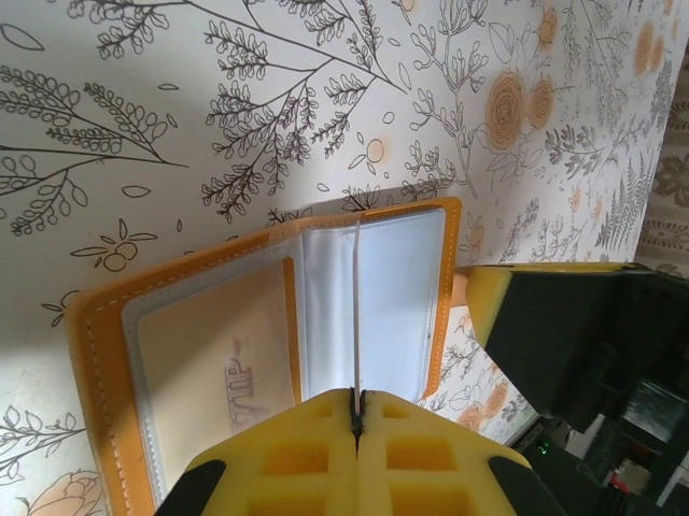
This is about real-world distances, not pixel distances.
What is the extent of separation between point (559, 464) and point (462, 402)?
0.153 m

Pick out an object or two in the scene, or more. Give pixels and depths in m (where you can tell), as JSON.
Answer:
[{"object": "floral table", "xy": [215, 108], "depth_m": 0.114}, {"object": "card holder", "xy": [97, 376]}]

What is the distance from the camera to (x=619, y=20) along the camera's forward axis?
28.8cm

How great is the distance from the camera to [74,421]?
109mm

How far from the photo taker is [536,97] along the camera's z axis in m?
0.235

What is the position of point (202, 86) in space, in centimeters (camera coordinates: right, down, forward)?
(-3.8, -4.6, 11.0)

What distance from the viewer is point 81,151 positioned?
9.5 centimetres

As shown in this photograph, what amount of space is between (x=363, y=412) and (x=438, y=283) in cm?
12.1

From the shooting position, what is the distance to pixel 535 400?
0.525 feet

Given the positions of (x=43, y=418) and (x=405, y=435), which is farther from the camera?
(x=43, y=418)

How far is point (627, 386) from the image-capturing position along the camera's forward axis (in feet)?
0.473

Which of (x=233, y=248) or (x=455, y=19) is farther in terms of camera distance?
(x=455, y=19)

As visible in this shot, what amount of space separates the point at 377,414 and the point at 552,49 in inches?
9.46

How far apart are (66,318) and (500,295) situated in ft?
0.482

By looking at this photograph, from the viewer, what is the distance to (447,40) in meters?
0.171

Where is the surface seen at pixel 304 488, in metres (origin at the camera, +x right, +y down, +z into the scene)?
(-0.006, 0.031, 0.057)

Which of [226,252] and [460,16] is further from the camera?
[460,16]

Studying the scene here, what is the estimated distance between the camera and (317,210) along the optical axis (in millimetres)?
147
